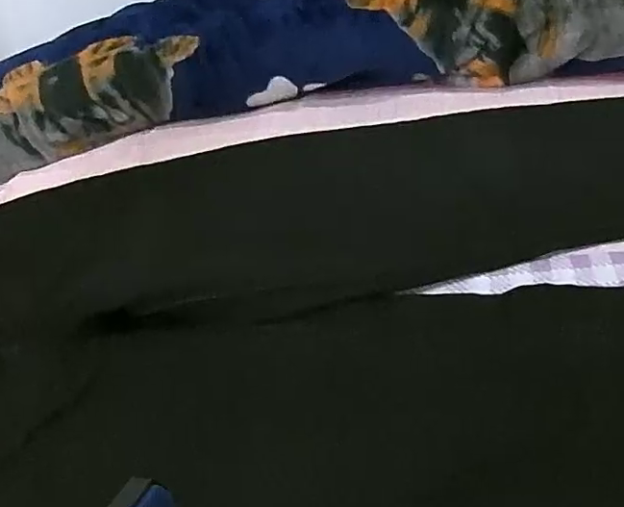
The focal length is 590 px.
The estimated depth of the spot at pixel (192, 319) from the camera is 33.8 centimetres.
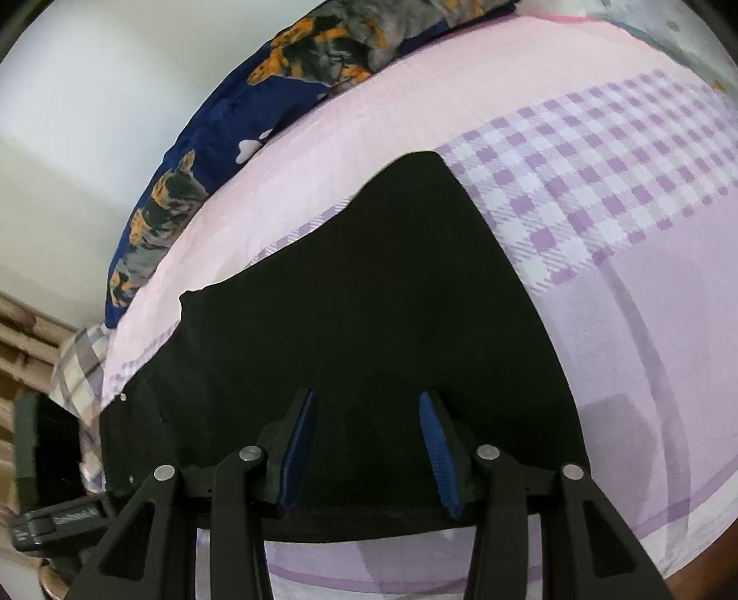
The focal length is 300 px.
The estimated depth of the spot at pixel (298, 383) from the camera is 16.8 centimetres.
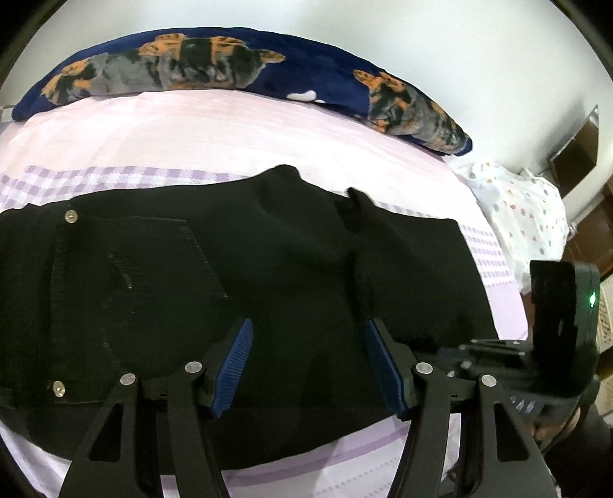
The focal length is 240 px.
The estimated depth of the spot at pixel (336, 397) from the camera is 13.9 centimetres.
